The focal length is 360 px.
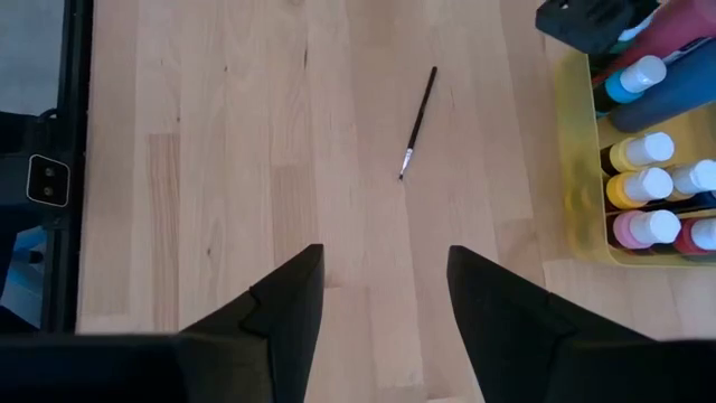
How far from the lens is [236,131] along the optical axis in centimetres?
38.8

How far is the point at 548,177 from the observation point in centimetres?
40.5

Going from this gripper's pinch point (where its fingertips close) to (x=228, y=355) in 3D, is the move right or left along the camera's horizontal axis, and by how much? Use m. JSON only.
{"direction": "left", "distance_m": 0.027}

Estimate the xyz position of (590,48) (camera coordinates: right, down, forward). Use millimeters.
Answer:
(169, -109, 260)

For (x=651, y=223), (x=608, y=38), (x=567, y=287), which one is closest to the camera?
(x=608, y=38)

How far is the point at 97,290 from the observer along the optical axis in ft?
1.15

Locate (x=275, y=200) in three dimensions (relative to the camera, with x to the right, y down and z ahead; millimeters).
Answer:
(-83, 1, 378)

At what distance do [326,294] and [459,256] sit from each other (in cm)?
28.5

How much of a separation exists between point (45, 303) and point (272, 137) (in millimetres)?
268

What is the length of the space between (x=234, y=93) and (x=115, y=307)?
24.6 centimetres

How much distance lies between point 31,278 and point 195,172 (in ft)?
0.59

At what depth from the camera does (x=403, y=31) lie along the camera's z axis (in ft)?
1.39

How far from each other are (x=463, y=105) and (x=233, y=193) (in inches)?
10.67

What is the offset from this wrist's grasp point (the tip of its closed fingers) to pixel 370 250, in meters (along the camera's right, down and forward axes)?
(0.005, 0.033, 0.267)

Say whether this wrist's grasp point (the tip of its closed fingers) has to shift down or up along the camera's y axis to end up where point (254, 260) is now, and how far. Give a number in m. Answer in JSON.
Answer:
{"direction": "down", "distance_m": 0.042}

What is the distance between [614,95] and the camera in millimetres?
352

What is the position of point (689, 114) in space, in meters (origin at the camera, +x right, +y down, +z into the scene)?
(0.397, -0.101, 0.429)

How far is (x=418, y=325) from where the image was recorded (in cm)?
36.6

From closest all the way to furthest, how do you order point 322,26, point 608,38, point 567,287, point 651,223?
1. point 608,38
2. point 651,223
3. point 567,287
4. point 322,26

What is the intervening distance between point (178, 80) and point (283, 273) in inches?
15.21

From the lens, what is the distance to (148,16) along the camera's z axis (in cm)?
40.6

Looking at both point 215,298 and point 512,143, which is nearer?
point 215,298

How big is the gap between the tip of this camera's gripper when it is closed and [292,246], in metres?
0.27

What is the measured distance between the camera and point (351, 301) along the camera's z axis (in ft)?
1.20

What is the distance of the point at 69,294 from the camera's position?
0.35 meters
